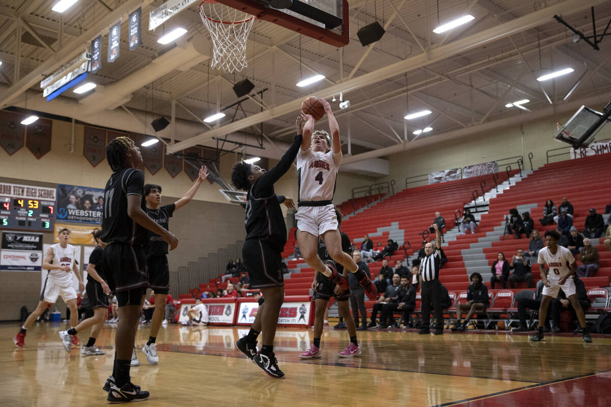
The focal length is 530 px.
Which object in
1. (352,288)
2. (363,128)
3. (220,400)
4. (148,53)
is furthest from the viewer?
(363,128)

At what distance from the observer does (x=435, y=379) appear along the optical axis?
394 cm

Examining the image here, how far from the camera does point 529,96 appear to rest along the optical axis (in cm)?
2195

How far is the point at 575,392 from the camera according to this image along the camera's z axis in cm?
332

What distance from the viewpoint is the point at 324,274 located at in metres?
5.07

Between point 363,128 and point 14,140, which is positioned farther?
point 363,128

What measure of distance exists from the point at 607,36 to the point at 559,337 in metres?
12.3

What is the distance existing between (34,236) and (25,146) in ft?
11.6

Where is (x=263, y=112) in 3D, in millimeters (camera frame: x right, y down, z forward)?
(-1380, -3003, 17250)

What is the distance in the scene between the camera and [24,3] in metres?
14.0

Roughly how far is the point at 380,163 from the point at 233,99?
10.8 metres

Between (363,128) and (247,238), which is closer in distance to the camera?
(247,238)

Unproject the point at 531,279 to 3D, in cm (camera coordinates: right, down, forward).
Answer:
(526, 177, 1223)

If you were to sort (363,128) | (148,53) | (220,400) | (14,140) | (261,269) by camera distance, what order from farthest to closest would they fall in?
1. (363,128)
2. (14,140)
3. (148,53)
4. (261,269)
5. (220,400)

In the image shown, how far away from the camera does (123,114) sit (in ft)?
66.7

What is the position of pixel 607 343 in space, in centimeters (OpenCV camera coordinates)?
(419, 194, 727)

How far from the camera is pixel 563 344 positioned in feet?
23.6

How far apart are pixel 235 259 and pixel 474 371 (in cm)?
2146

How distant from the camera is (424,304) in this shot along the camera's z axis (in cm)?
1024

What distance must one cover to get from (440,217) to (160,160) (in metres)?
12.9

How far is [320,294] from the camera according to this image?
6.01m

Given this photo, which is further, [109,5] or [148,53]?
[148,53]

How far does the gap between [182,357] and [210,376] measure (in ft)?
5.65
